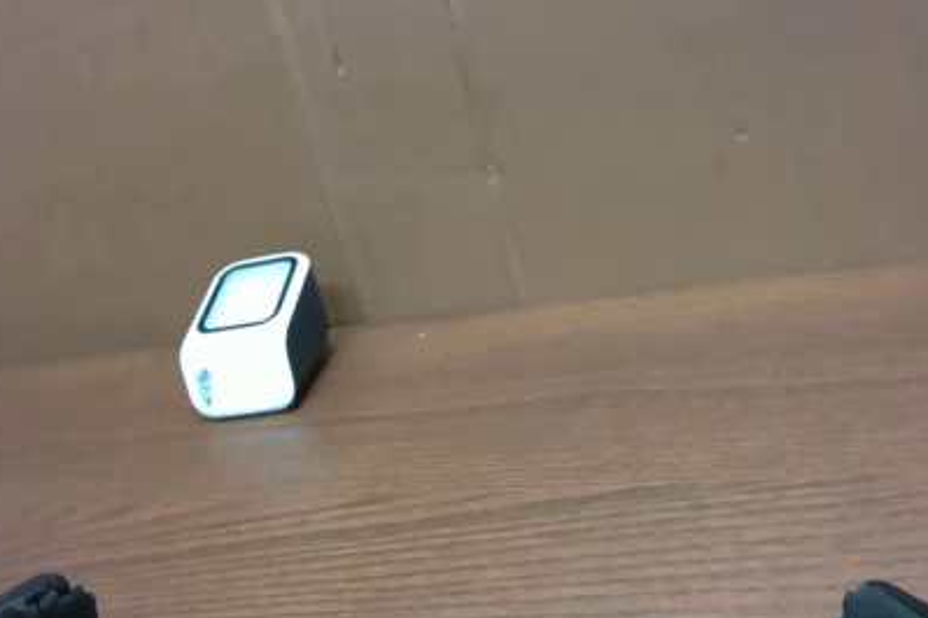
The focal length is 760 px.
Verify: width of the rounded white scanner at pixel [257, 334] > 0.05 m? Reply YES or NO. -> YES.
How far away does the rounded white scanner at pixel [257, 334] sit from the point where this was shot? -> 22.3 in.
